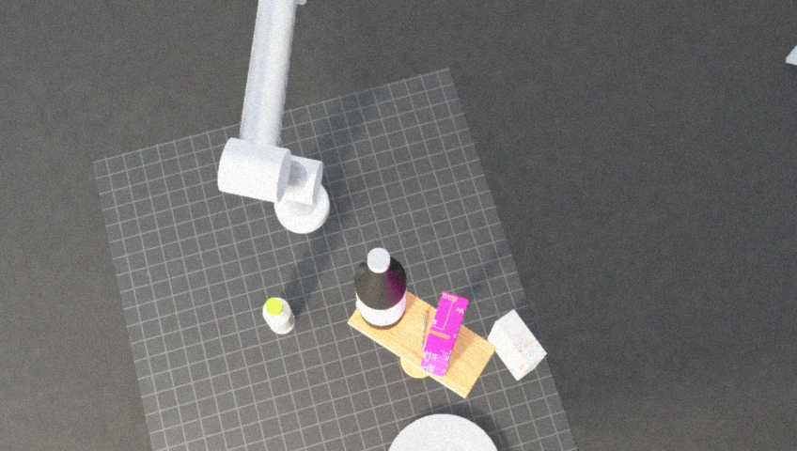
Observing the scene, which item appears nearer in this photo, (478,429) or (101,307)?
(478,429)

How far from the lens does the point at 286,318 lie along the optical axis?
5.680 feet

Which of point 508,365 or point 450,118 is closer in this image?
point 508,365

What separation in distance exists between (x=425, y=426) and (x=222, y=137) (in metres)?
0.699

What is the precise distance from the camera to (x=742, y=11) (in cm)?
286.2

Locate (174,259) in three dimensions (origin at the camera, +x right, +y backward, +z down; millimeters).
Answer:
(-433, -1860, 66)

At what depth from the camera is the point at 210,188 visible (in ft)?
6.244

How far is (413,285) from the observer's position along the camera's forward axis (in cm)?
184.4

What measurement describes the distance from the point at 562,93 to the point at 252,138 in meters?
1.567

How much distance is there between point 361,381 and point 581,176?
116.9 cm

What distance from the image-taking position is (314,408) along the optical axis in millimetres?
1775

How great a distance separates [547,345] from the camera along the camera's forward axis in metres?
2.565

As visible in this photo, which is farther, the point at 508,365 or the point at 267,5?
the point at 508,365

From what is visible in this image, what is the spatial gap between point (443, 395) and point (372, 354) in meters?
0.151

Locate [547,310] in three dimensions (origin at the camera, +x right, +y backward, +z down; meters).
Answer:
(0.401, -2.594, 0.229)

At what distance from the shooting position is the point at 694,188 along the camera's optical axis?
269.7 centimetres

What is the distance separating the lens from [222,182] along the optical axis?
4.536 feet
